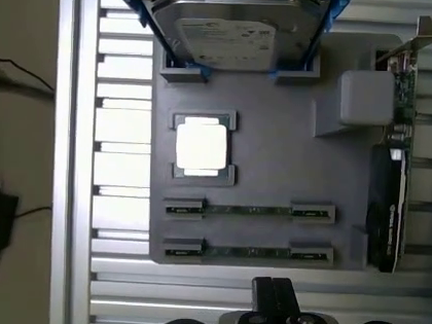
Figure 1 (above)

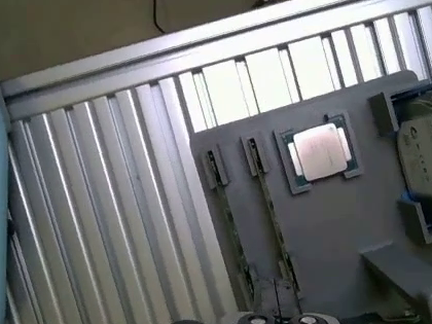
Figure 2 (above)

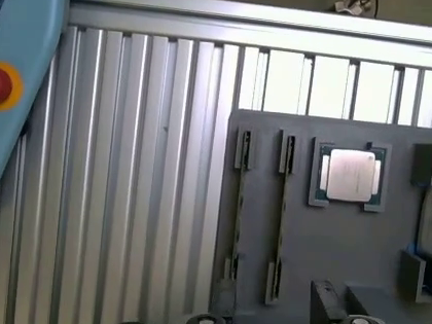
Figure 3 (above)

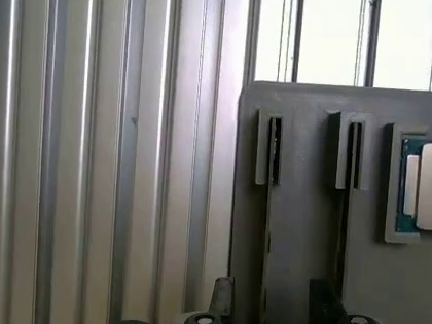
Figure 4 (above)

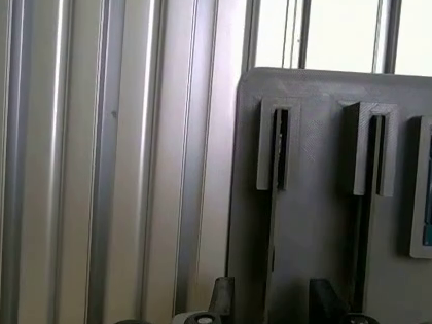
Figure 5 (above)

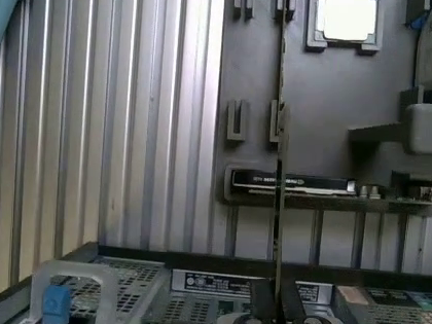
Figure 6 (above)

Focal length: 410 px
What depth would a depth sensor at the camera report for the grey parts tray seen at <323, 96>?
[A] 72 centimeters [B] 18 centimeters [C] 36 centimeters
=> C
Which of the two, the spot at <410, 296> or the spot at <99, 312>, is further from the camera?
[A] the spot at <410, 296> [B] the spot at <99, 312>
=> A
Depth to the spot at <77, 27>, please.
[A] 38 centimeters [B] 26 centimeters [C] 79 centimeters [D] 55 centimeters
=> A
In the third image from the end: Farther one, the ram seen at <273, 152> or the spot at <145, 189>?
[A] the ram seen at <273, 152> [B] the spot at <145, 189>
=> B
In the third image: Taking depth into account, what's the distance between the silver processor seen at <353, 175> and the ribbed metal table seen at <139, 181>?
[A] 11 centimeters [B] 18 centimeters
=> B
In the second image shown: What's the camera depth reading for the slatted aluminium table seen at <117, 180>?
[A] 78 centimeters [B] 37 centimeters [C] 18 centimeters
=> B
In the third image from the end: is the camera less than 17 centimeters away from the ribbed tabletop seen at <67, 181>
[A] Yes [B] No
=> B
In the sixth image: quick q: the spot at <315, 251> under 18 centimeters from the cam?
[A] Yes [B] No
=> B
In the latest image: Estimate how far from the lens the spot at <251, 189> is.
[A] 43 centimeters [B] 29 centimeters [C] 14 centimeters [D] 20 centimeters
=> B
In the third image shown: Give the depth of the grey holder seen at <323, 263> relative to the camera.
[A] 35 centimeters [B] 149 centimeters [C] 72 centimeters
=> A
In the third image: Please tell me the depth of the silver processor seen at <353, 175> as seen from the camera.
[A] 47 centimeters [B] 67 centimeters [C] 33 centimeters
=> C
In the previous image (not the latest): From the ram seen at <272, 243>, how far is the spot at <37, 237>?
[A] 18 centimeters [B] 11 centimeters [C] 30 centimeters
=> B
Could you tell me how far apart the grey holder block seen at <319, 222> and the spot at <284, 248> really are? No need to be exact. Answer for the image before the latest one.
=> 2 centimeters
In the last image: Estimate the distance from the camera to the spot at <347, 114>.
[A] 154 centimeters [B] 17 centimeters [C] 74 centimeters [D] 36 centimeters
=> D
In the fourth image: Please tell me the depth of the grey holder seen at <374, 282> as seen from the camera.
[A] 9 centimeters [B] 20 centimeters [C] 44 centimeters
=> B
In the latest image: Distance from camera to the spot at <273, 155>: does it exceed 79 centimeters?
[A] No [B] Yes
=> A
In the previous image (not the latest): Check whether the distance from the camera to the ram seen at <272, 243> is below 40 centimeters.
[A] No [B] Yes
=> B
